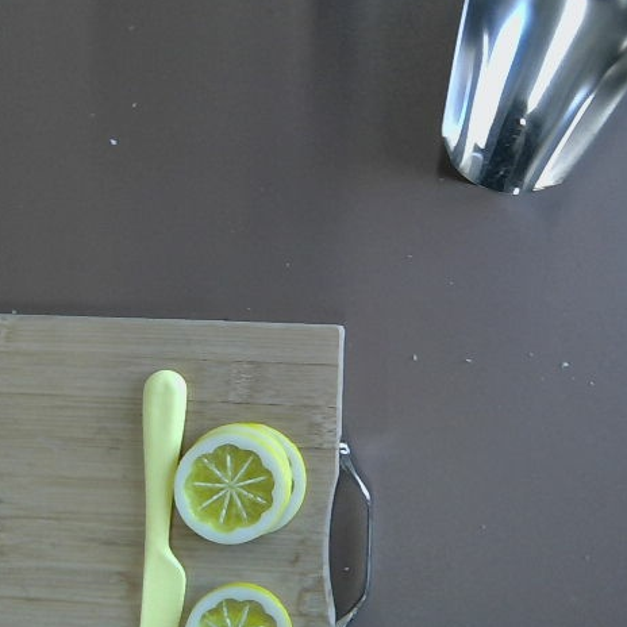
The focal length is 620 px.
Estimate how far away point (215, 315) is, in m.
0.348
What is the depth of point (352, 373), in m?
0.346
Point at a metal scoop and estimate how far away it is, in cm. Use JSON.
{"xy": [549, 54], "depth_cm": 31.3}
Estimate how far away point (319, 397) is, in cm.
33.0
